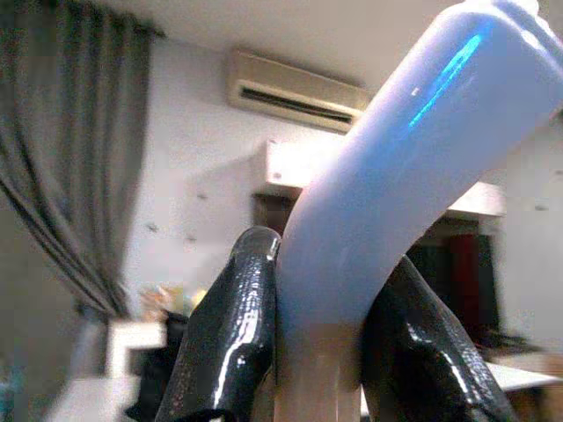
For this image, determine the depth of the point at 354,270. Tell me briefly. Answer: The depth of the point at 354,270 is 0.063 meters.
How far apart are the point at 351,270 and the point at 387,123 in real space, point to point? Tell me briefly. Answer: Straight-line distance, the point at 351,270 to the point at 387,123: 0.026 meters.
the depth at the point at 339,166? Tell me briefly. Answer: The distance from the camera to the point at 339,166 is 0.063 meters.
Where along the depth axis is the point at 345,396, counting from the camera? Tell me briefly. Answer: The camera sees the point at 345,396 at a depth of 0.074 meters.
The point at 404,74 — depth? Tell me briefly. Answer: Measured from the camera, the point at 404,74 is 0.063 meters away.
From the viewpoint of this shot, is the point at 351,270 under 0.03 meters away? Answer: No
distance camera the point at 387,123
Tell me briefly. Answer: In this image, the depth of the point at 387,123 is roughly 0.061 meters.
